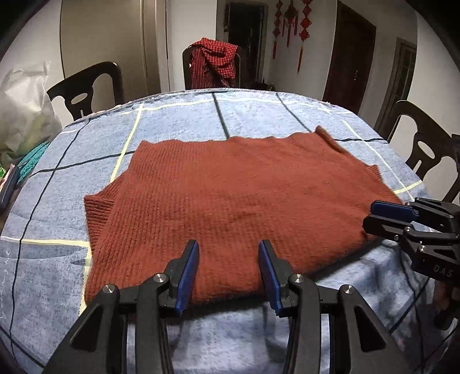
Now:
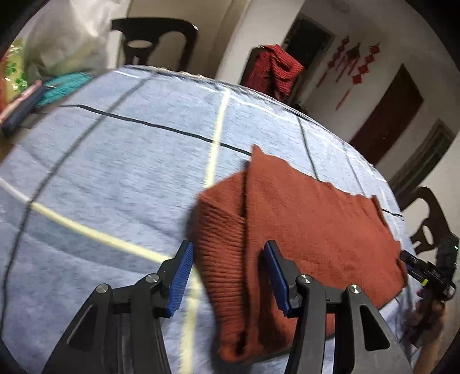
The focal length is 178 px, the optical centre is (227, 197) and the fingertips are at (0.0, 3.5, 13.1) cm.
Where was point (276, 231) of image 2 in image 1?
[139, 201]
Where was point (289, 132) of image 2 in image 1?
[202, 112]
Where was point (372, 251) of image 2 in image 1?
[311, 187]
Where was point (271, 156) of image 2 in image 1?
[158, 142]
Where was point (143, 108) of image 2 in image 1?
[77, 153]
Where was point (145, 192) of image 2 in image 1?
[72, 209]
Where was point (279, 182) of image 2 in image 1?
[159, 160]
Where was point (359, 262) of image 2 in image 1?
[276, 205]
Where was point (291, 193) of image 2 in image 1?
[174, 164]
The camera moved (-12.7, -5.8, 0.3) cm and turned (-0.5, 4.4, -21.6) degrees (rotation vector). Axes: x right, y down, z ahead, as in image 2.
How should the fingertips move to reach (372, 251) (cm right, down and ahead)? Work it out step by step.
Same point in image 1: (311, 187)
Lens distortion: too large to triangulate
Estimated depth: about 17.5 cm
Right of the camera: about 20.0 cm
Down from the camera: about 7.4 cm
Offset = (right, down, depth) - fingertips = (20.0, 7.4, 17.5) - (0.0, 3.5, 13.1) = (20.0, 3.9, 4.4) cm
Between the fingers? no
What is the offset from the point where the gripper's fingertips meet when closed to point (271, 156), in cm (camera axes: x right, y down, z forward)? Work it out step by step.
Same point in image 1: (158, 142)
Lens distortion: small
With the camera's turn undone = (158, 142) rotated by (0.5, -4.4, 21.6) degrees = (168, 114)
Parallax in x = 168 - 271 = -103 px
Pixels from centre = 168 - 227 = -59 px
Depth = (focal length * move right - pixels from centre * move ahead) / parallax = (178 * (-12.7) - (-59) * 0.3) / (-103) = (-2260.6 - (-17.7)) / (-103) = -2242.9 / (-103) = 21.8 cm
Right of the camera: about 5.5 cm
Down from the camera: about -5.3 cm
Offset = (right, down, depth) - fingertips = (5.5, -5.3, 21.8) - (0.0, 3.5, 13.1) = (5.5, -8.8, 8.7) cm
Between the fingers? no
